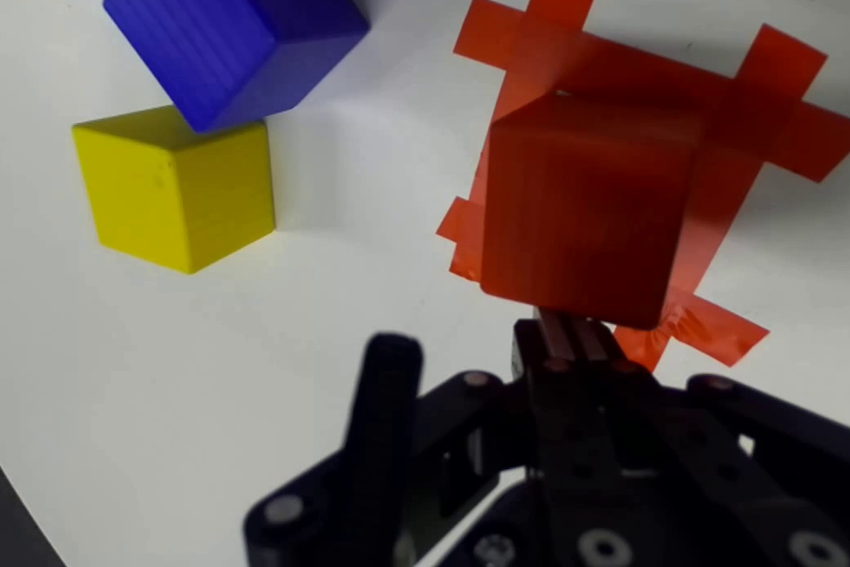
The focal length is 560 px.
> Test: the red block near <589, 157> width greater than 2.7 centimetres? (Y/N)
Y
> distance from camera to the red block near <589, 157>, in cm? No need to be exact.
13 centimetres
> I'm trying to figure out if the yellow cube near <180, 181> or the blue cube near <241, 41> is closer to the camera. Which?
The blue cube
